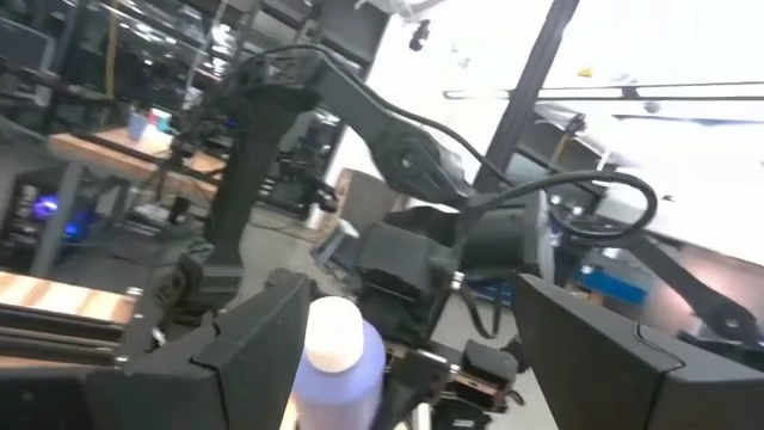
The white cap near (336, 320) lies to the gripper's left.
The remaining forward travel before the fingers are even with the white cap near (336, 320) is 2.1 in.
